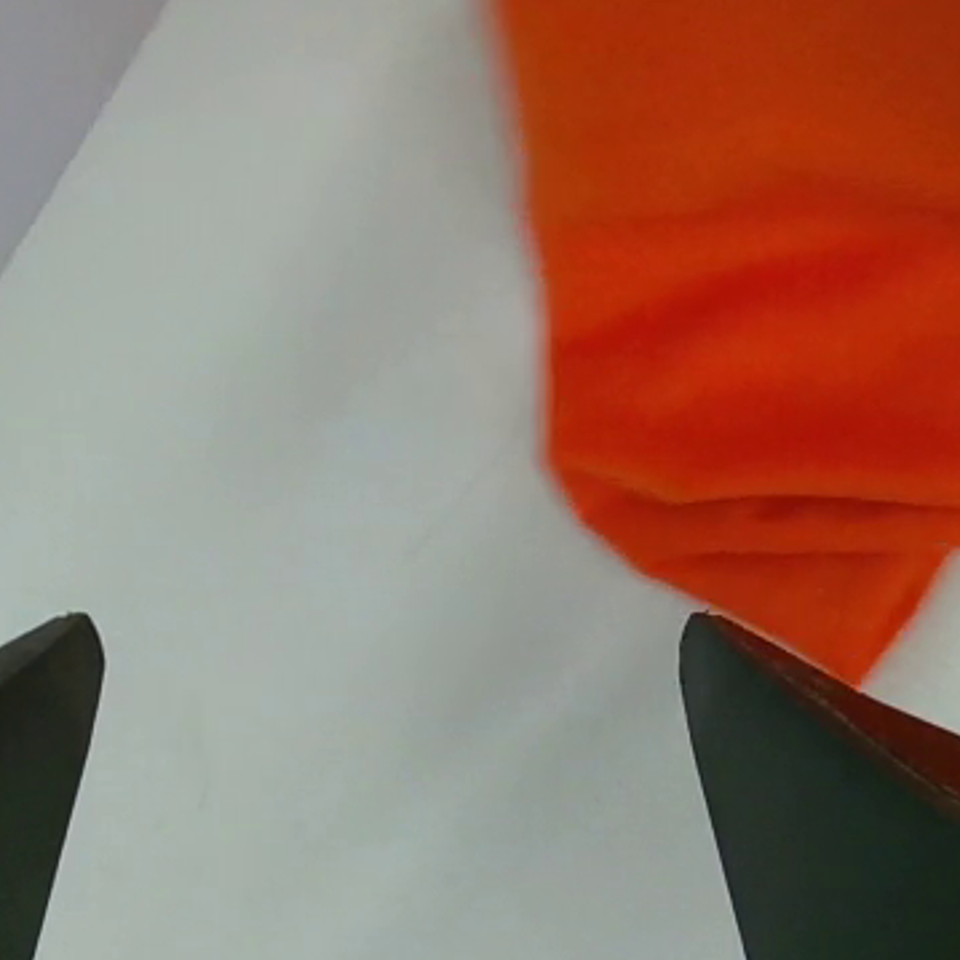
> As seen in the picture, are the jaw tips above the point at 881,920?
yes
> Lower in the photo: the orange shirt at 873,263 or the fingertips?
the fingertips
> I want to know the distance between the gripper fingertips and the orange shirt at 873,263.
23.9 cm
